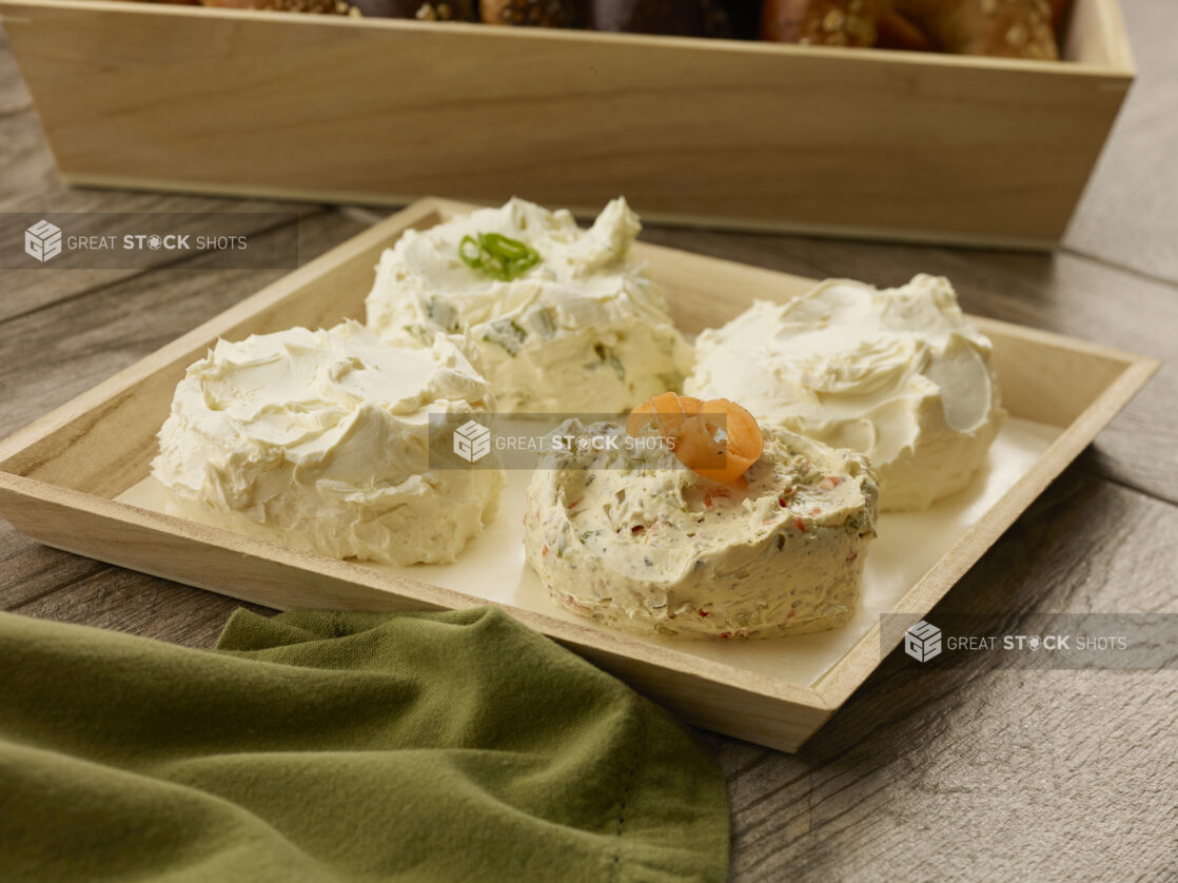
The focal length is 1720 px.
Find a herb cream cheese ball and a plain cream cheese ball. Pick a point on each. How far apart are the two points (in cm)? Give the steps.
Herb cream cheese ball: pixel (701, 537), depth ≈ 46.5 cm
Plain cream cheese ball: pixel (327, 444), depth ≈ 47.9 cm
Gap in the image plane ≈ 10.7 cm
Depth gap = 47.9 − 46.5 = 1.4 cm
Straight-line distance = √(gap in the image plane² + depth gap²) = √(10.7² + 1.4²) = 10.8 cm
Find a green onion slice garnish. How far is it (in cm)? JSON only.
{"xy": [497, 256], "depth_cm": 56.2}
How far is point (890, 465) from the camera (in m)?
0.521
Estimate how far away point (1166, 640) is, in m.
0.499
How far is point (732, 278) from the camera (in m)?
0.613
